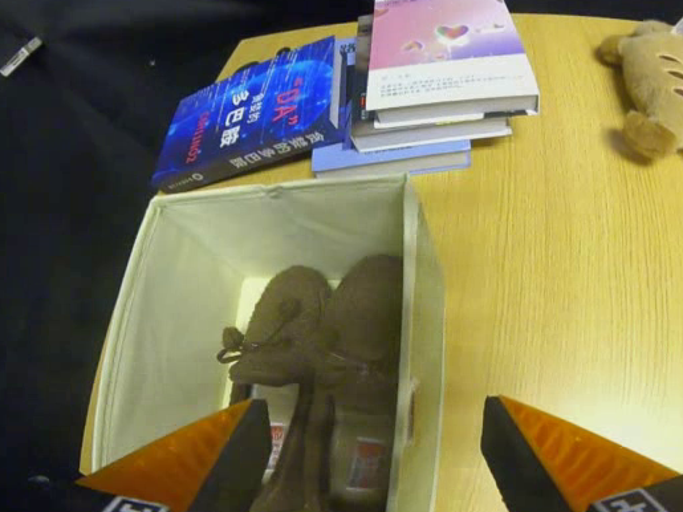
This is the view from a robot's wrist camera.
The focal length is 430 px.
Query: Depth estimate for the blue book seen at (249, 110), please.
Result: 48.7 centimeters
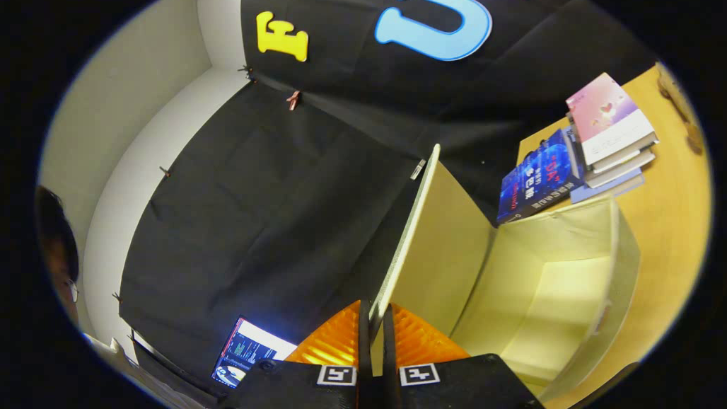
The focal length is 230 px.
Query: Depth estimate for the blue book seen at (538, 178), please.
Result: 41.2 centimeters
